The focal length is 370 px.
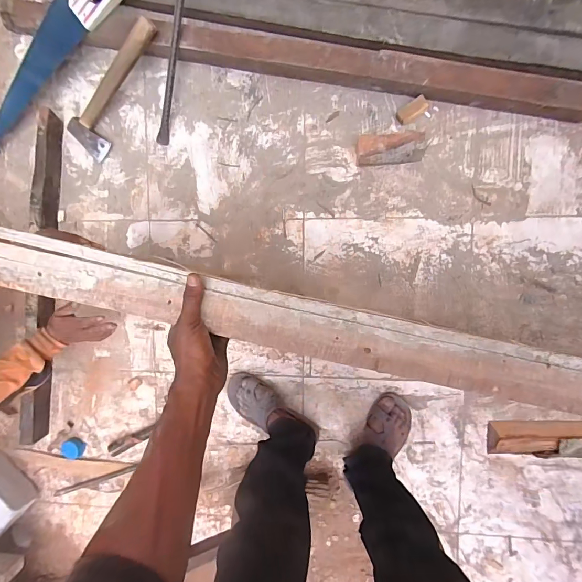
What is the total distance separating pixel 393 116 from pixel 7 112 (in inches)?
36.85

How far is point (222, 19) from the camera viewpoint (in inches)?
32.20

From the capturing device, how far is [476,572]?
92.4cm

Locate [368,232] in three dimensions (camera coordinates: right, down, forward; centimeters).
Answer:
(18.6, -14.1, 88.1)

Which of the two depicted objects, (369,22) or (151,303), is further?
(369,22)

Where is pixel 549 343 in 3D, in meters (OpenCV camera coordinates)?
(0.581, 0.117, 0.828)

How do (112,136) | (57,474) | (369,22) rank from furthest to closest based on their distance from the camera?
(57,474)
(112,136)
(369,22)

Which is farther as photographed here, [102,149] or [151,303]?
[102,149]

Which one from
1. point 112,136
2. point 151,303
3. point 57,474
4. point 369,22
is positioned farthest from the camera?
point 57,474

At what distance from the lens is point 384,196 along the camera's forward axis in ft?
2.844

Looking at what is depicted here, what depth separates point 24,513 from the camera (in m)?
1.041

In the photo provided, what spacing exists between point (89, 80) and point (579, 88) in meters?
1.106

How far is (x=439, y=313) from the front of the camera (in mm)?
870

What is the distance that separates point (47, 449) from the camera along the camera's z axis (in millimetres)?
1020

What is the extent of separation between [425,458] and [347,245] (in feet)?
1.852

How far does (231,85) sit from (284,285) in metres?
0.493

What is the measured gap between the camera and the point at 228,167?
896 millimetres

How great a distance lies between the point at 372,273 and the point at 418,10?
0.561 metres

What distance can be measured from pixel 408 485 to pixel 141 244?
2.967 feet

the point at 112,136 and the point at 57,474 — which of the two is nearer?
the point at 112,136

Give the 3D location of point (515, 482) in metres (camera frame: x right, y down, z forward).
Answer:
(0.552, 0.470, 0.905)

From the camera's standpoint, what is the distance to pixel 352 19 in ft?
2.543

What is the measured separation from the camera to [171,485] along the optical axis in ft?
1.120
